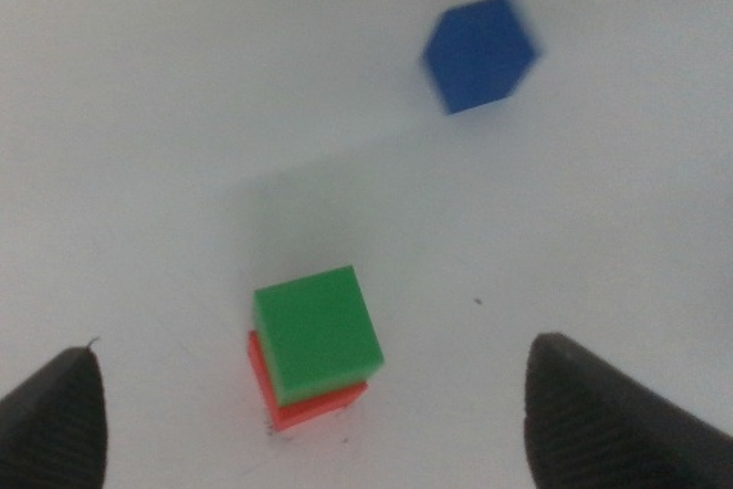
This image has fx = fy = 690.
Question: How far is the blue cube at (x=481, y=52) displaced vertically from the end effector's aim, in the end effector frame? Measure in mm.
Answer: 2 mm up

Question: Fingertips: closer than 82 mm to the green cube at (x=318, y=341)?
Answer: no

Question: how far do I still have to push forward to be even with the blue cube at (x=481, y=52)
Measure in mm.
Answer: 352 mm

Question: Does the blue cube at (x=481, y=52) lie left or right of the jaws?
Answer: right

